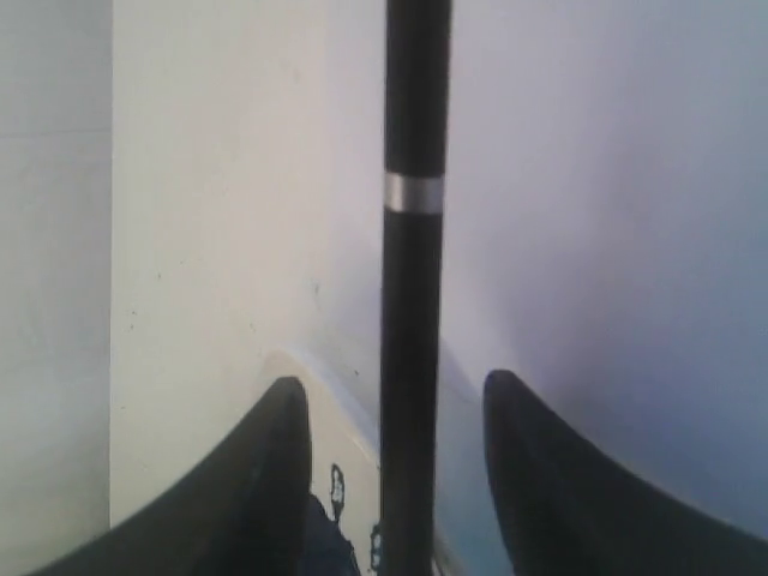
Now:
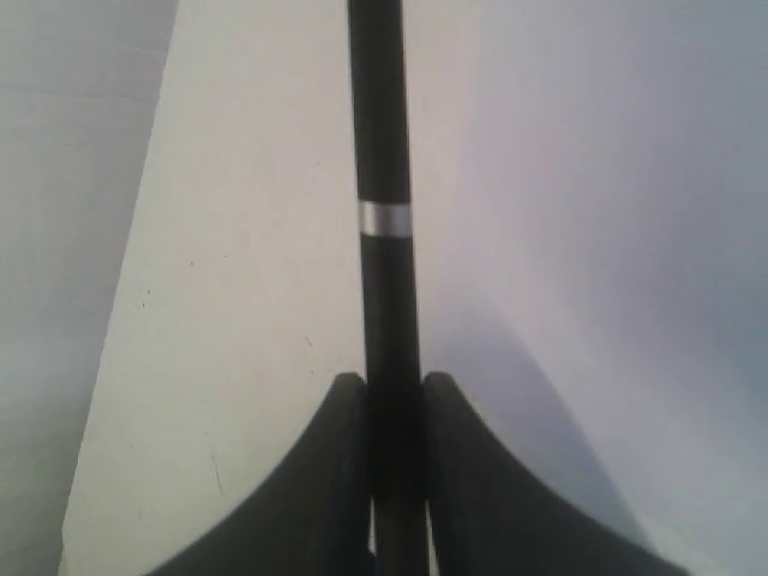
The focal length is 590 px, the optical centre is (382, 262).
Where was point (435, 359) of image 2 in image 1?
[342, 318]
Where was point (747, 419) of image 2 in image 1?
[559, 312]
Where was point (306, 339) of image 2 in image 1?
[251, 325]
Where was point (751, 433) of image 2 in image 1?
[564, 324]
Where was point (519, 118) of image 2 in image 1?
[363, 74]
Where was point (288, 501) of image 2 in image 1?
on the gripper
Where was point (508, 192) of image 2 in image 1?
[367, 147]
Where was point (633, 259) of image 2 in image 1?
[460, 186]
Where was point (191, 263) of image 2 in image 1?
[160, 276]
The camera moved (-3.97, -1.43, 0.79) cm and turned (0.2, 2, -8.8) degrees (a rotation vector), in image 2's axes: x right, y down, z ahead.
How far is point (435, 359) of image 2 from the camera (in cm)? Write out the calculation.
In image 1: (342, 318)
Lens distortion: small
Without the rotation = (342, 318) rotated by (-0.2, -2, 8.8) degrees = (313, 312)
Disparity in x = 313 − 435 = -122 px
Pixels from centre = 313 − 382 = -69 px
Depth = (focal length × move right − pixels from centre × move ahead) / disparity = (590 × (-3.97) − (-69) × 0.79) / (-122) = (-2342.3 − (-54.51)) / (-122) = -2287.79 / (-122) = 18.8 cm
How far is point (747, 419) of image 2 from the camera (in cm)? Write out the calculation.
In image 1: (559, 312)
Lens distortion: small
Without the rotation = (559, 312) rotated by (-0.2, -2, 8.8) degrees = (527, 338)
Disparity in x = 527 − 747 = -220 px
Pixels from centre = 527 − 382 = 145 px
Depth = (focal length × move right − pixels from centre × move ahead) / disparity = (590 × (-3.97) − 145 × 0.79) / (-220) = (-2342.3 − 114.55) / (-220) = -2456.85 / (-220) = 11.2 cm
